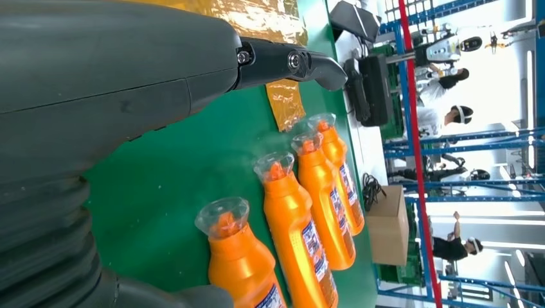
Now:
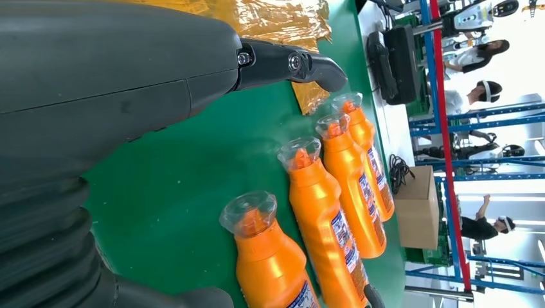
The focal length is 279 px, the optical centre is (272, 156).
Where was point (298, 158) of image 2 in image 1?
[273, 171]
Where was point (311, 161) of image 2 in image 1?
[284, 174]
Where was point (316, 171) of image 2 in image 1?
[289, 183]
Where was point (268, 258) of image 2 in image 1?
[239, 259]
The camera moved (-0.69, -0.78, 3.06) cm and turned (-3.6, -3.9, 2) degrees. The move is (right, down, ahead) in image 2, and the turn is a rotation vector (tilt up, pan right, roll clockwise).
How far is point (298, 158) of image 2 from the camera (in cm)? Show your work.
In image 1: (273, 171)
Lens distortion: small
With the camera's turn undone = (273, 171) rotated by (3.6, 3.9, -2) degrees = (292, 153)
Shift in x = 292 − 298 = -6 px, too small to triangulate
Depth ≈ 38.4 cm
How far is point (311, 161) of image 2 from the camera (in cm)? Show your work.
In image 1: (284, 174)
Lens distortion: small
With the camera's turn undone = (284, 174) rotated by (3.6, 3.9, -2) degrees = (303, 156)
Shift in x = 303 − 311 = -8 px, too small to triangulate
Depth ≈ 39.0 cm
